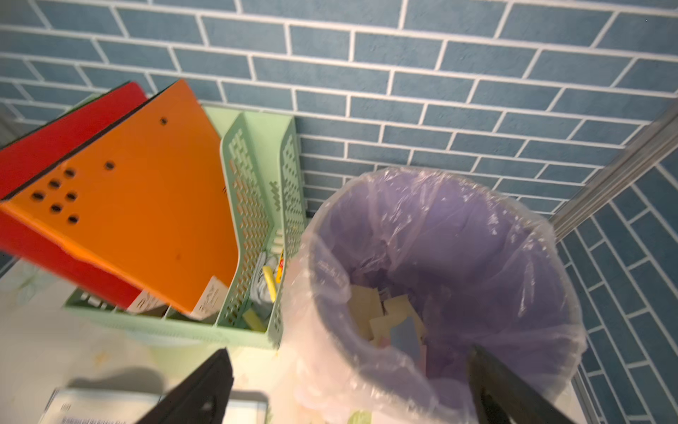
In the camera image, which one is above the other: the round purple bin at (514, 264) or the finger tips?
The round purple bin at (514, 264) appears above the finger tips in the camera image.
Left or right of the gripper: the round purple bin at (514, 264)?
Easy: right.
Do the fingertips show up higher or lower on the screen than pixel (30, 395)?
In the picture, the fingertips appear higher than pixel (30, 395).
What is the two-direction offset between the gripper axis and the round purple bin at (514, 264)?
It's 188 mm right and 71 mm down in the gripper's frame.
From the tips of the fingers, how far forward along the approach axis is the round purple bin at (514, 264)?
About 147 mm, forward only.
